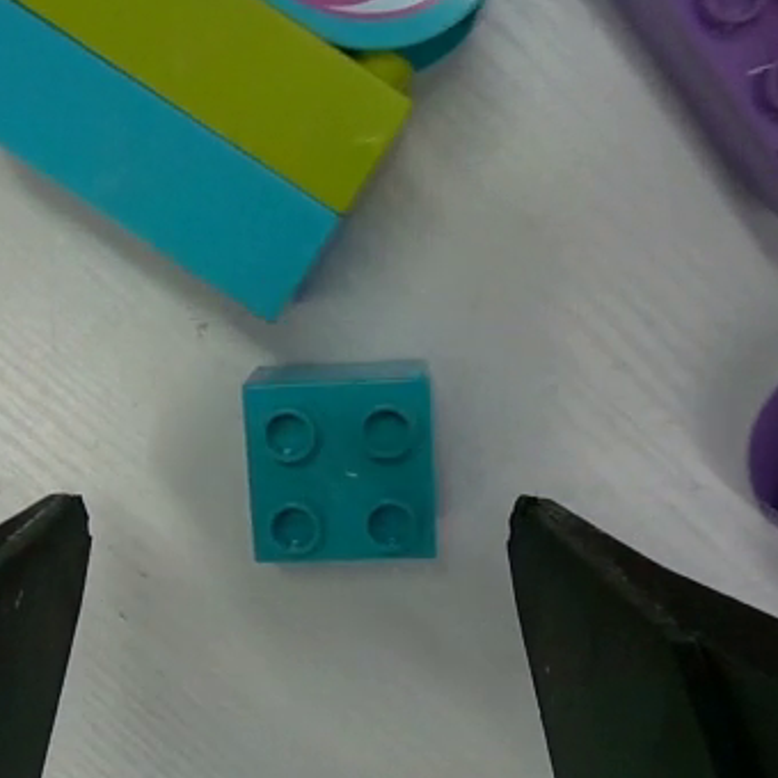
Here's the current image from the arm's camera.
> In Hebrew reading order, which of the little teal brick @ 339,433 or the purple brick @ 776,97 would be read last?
the little teal brick
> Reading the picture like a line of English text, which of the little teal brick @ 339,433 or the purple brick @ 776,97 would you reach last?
the purple brick
